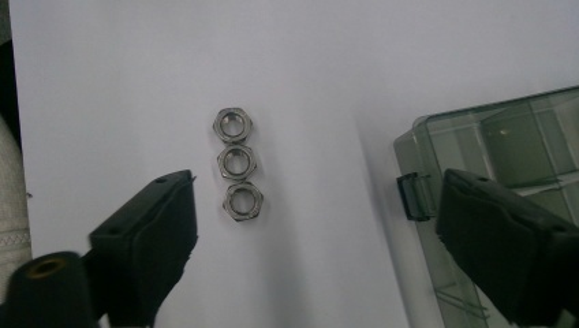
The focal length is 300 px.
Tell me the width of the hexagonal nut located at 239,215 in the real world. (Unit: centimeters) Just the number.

2

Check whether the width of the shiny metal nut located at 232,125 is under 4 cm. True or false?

True.

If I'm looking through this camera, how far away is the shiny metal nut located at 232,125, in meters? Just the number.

0.18

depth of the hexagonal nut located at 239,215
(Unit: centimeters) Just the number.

17

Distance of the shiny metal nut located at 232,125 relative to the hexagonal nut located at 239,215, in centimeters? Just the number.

6

